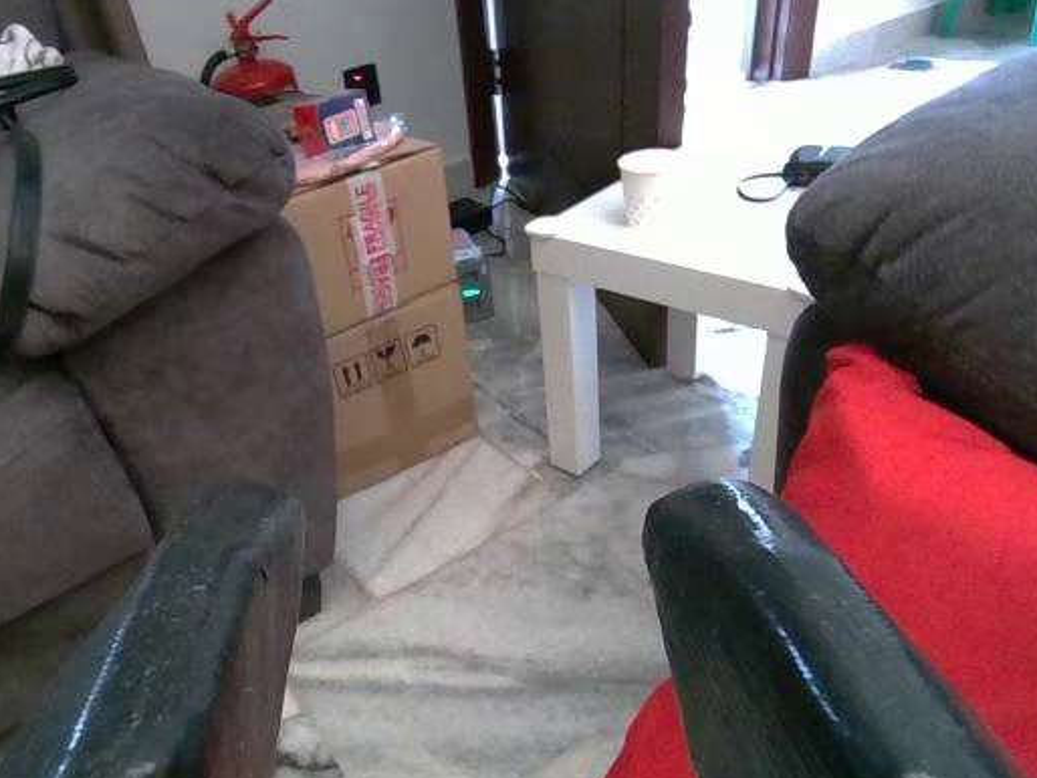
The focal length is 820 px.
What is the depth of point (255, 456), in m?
0.794
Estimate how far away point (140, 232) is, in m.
0.614
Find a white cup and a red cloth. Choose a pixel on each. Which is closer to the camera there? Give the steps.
White cup: pixel (648, 170), depth: about 84.5 cm
Red cloth: pixel (941, 519), depth: about 33.4 cm
Comparison: 33.4 < 84.5
Closer to the camera: red cloth
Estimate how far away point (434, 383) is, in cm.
111.4
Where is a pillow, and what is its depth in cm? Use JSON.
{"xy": [927, 236], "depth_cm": 36.9}
